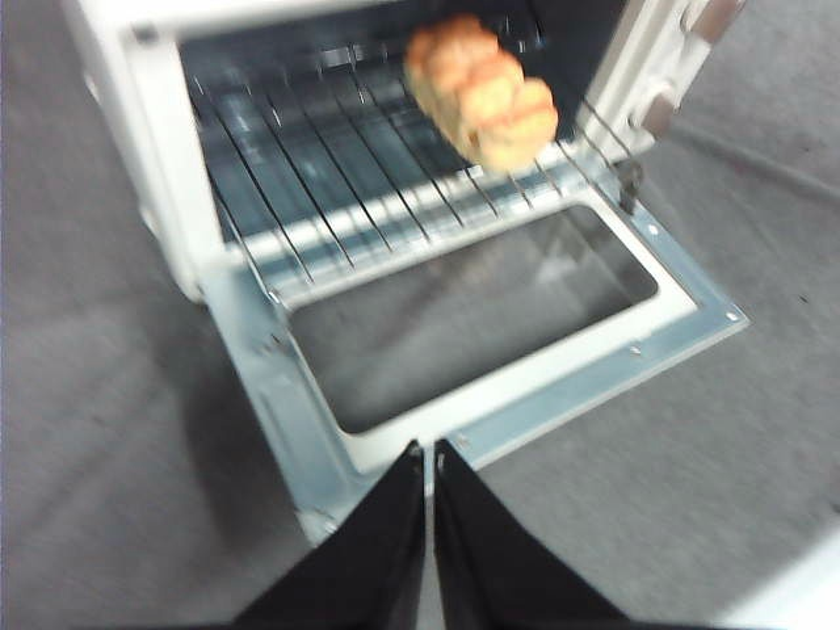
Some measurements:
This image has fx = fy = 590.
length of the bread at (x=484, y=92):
10.4 cm
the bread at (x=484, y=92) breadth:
5.9 cm
